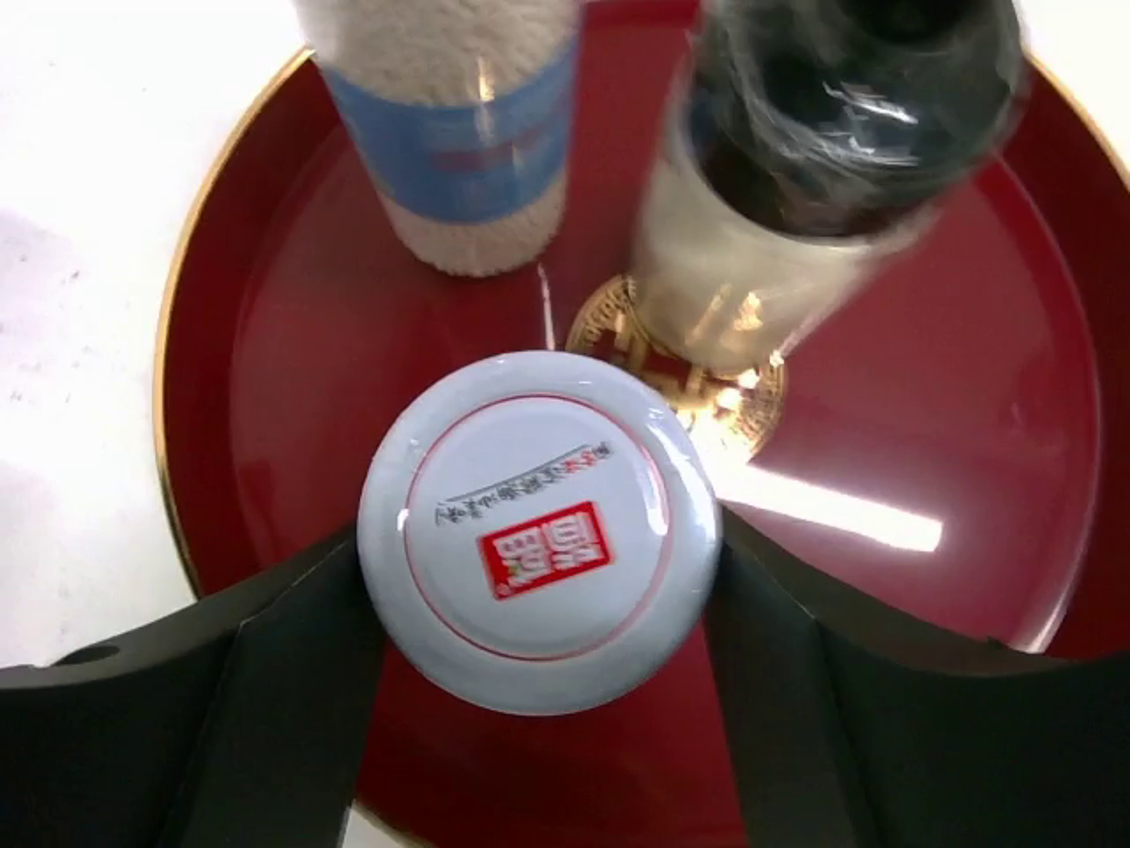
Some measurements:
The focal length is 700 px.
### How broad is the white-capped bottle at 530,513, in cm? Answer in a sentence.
To fit around the white-capped bottle at 530,513, the fingers should spread 6.0 centimetres.

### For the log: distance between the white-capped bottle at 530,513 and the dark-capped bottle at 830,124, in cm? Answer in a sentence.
The distance from the white-capped bottle at 530,513 to the dark-capped bottle at 830,124 is 8.2 centimetres.

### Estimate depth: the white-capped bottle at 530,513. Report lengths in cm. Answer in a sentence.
The camera sees the white-capped bottle at 530,513 at a depth of 11.3 centimetres.

